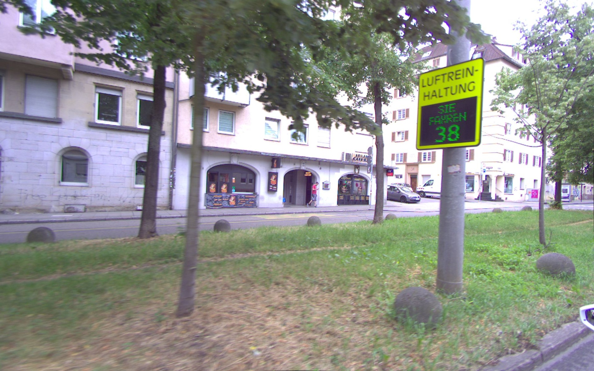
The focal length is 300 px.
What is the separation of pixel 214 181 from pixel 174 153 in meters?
2.83

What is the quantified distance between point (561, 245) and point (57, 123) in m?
18.8

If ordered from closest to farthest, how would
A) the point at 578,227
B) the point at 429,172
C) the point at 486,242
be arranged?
the point at 486,242
the point at 578,227
the point at 429,172

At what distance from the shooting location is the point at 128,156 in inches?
616

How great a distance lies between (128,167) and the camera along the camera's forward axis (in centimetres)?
1565

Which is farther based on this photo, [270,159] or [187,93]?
[270,159]

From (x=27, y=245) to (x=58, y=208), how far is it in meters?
10.5

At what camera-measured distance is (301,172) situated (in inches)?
914

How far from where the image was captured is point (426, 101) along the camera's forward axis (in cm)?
405

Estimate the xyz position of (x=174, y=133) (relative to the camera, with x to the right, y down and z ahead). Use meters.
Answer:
(-6.81, -2.84, 16.65)

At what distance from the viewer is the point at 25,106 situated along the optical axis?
13.7 metres

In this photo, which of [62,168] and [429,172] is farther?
[429,172]

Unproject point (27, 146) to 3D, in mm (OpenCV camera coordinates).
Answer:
(-12164, -1785, 13611)

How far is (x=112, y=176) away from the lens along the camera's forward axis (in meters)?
15.3

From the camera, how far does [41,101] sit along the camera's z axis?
1397 centimetres

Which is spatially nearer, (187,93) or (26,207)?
(187,93)

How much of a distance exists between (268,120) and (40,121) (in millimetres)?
11606

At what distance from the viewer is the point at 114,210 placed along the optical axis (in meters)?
14.2

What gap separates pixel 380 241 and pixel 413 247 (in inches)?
32.0

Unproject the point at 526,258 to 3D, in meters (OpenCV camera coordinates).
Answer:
(4.18, 1.26, 5.60)

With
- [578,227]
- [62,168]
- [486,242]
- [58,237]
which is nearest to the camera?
[486,242]

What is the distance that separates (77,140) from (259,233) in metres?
12.4

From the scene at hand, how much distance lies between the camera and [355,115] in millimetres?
3545
